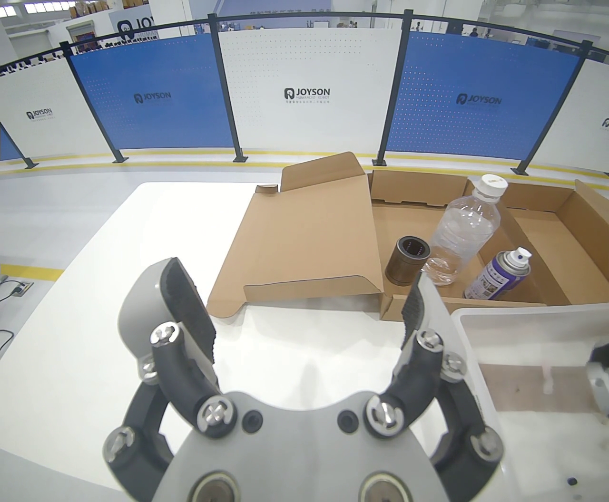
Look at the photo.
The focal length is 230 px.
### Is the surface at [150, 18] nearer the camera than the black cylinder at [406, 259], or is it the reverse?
the black cylinder at [406, 259]

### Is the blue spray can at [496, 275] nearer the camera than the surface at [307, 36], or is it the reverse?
the blue spray can at [496, 275]

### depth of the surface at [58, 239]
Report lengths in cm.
173 cm

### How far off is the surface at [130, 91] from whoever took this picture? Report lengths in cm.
208 cm

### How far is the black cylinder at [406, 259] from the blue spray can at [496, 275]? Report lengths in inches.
5 in

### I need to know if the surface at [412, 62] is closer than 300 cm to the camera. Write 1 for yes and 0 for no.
1

